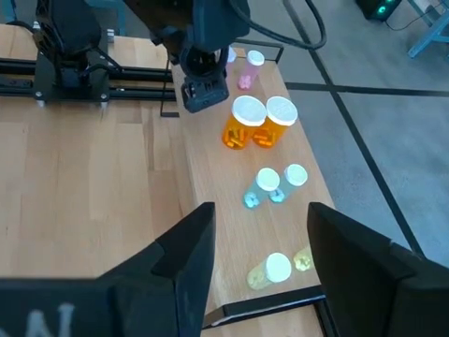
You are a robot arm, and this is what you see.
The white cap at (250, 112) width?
4.6 centimetres.
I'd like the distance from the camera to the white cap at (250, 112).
38.9 centimetres.
